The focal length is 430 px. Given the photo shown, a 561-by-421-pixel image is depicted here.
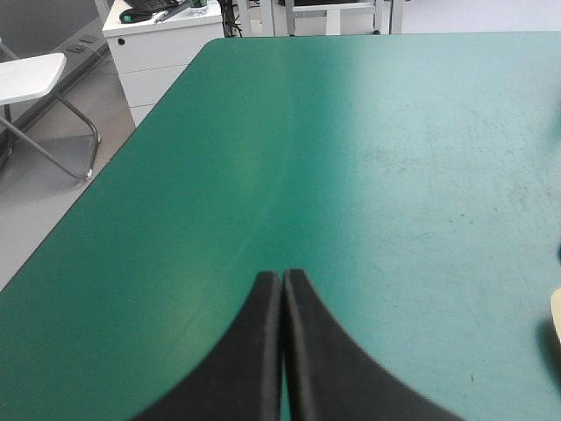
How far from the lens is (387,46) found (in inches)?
25.58

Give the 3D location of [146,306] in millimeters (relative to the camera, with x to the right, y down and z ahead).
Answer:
(-98, 88, 327)

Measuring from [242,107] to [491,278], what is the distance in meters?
0.346

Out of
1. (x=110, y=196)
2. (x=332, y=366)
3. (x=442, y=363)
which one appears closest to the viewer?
(x=332, y=366)

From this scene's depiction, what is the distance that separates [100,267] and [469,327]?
28.5 cm

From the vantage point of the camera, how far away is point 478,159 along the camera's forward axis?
429mm

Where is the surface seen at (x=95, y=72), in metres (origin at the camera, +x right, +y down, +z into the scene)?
(-1.095, -0.703, 2.632)

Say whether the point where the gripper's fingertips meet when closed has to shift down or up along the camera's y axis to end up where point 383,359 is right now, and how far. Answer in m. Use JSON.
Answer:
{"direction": "down", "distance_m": 0.078}

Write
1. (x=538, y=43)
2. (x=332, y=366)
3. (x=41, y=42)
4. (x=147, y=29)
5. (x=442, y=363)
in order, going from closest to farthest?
(x=332, y=366) < (x=442, y=363) < (x=538, y=43) < (x=147, y=29) < (x=41, y=42)

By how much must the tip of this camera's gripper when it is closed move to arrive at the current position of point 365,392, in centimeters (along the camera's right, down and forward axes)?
(1.1, -0.2, -5.6)

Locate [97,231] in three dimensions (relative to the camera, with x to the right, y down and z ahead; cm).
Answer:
(-16.2, 3.9, 39.5)

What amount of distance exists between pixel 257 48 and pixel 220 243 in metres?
0.415

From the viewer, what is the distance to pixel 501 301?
0.305 m

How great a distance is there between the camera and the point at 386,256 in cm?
34.4

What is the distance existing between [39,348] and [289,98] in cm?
38.2

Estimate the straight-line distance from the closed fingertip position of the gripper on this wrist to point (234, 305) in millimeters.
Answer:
210

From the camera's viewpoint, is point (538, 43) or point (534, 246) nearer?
point (534, 246)

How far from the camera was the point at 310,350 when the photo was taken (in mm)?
78

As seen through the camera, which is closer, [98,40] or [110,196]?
[110,196]

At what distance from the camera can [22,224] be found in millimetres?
1622

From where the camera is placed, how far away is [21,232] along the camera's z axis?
1.584 meters

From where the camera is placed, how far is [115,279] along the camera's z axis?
13.80 inches

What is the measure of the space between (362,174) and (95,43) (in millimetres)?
2789

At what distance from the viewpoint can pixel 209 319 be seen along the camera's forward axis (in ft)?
1.027

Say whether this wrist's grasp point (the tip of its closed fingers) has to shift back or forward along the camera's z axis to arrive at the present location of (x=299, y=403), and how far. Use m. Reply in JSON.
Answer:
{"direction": "back", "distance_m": 0.057}

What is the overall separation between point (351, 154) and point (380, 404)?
0.402 metres
